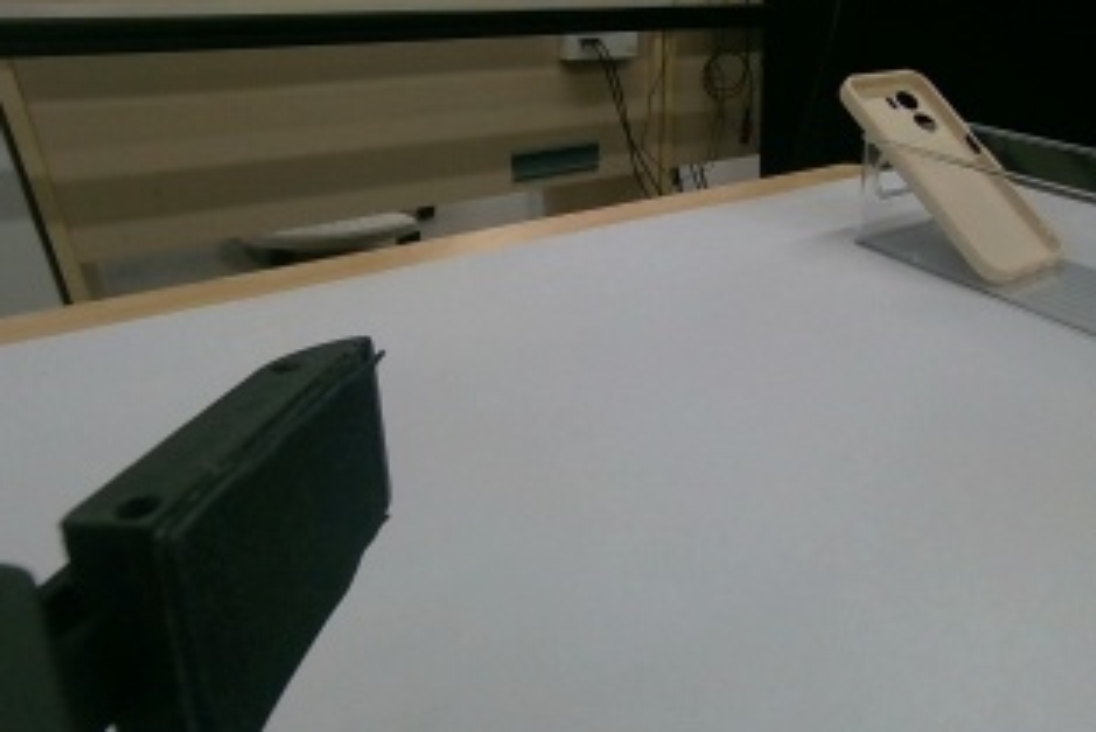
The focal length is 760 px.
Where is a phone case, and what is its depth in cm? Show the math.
Location: (1006, 239)
Endpoints: (870, 74), (1031, 272)
Size in the image = sqrt((1031 - 870)^2 + (272 - 74)^2) = 255 px
Actual size ≈ 16.9 cm
Depth = focal length * actual size / size in the image = 760 * 16.9 / 255 = 50.4 cm
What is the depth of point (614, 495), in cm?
26.9
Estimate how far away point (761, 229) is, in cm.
53.8
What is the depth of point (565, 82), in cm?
160.5
